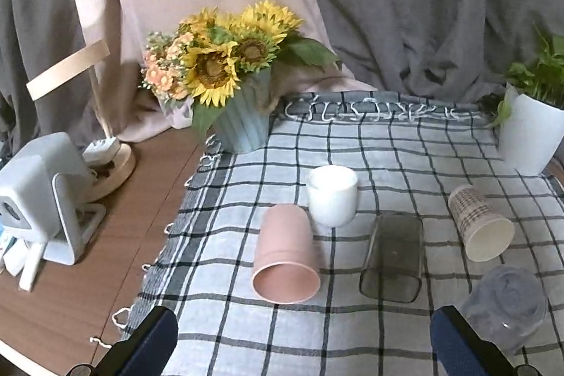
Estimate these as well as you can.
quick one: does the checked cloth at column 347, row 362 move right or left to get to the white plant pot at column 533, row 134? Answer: right
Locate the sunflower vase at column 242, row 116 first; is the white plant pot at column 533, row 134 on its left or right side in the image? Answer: right
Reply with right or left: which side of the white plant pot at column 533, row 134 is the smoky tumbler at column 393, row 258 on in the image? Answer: left
